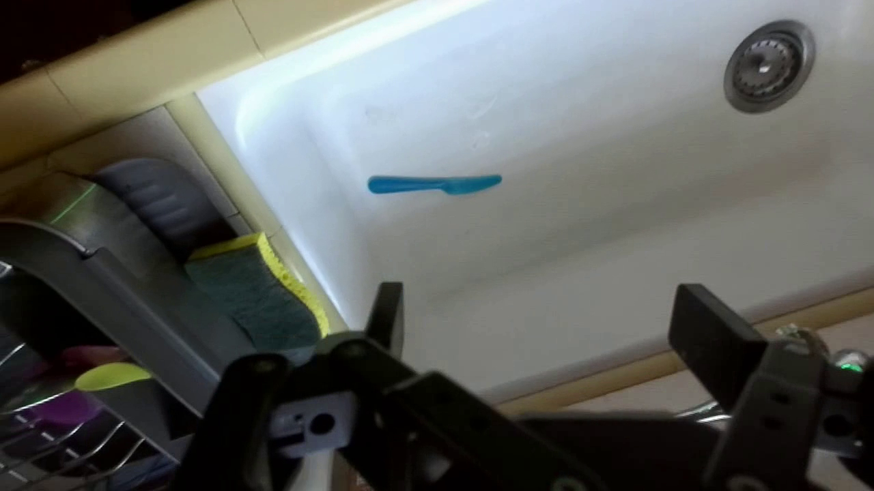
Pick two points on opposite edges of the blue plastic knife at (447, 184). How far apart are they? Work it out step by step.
Physical span ≈ 17.1 cm
Opposite edges: (367, 186), (498, 184)
Span in the image = √((498 − 367)² + (186 − 184)²) = 131 px
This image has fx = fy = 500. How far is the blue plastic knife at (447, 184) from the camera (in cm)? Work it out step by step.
Depth = focal length × physical span ÷ span in the image = 500 × 17.1 ÷ 131 = 65.3 cm
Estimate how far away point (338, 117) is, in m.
0.59
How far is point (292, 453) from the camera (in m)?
0.11
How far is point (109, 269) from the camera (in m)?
0.34
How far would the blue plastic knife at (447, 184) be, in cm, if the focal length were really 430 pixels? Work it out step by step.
Depth = focal length × physical span ÷ span in the image = 430 × 17.1 ÷ 131 = 56.1 cm
